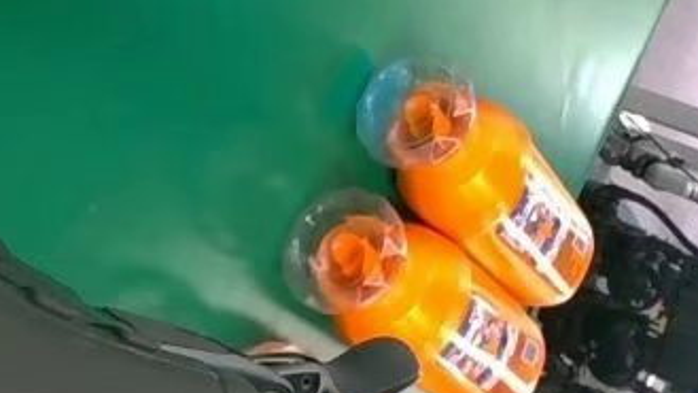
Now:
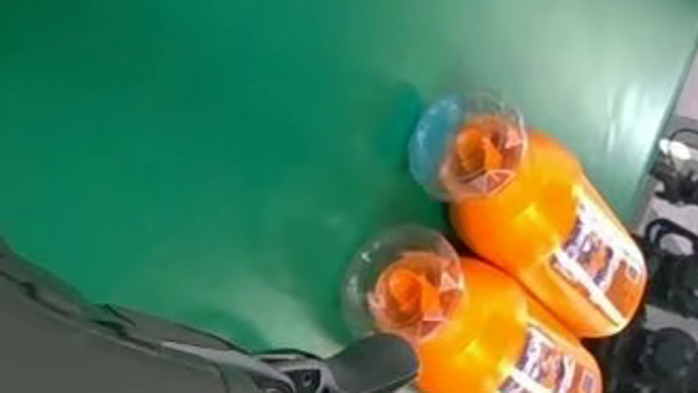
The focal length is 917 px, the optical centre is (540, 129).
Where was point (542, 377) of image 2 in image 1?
[484, 343]
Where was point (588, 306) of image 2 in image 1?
[534, 276]
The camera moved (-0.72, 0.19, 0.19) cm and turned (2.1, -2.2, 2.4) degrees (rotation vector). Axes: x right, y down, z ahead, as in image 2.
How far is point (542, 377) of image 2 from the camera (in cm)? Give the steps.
Match in image 1: (484, 343)
Lens distortion: small
Without the rotation = (484, 343) rotated by (-2.1, 2.2, -2.4) degrees = (529, 380)
Shift in x = 529 - 542 = -13 px
Pixels from centre = 529 - 540 = -11 px
Depth = (focal length * move right - pixels from centre * move ahead) / shift = (917 * (-0.72) - (-11) * 0.19) / (-13) = (-660.24 - (-2.09)) / (-13) = -658.15 / (-13) = 50.6 cm
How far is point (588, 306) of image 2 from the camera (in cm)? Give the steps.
Match in image 1: (534, 276)
Lens distortion: small
Without the rotation = (534, 276) rotated by (-2.1, 2.2, -2.4) degrees = (576, 310)
Shift in x = 576 - 588 = -12 px
Pixels from centre = 576 - 540 = 36 px
Depth = (focal length * move right - pixels from centre * move ahead) / shift = (917 * (-0.72) - 36 * 0.19) / (-12) = (-660.24 - 6.84) / (-12) = -667.08 / (-12) = 55.6 cm
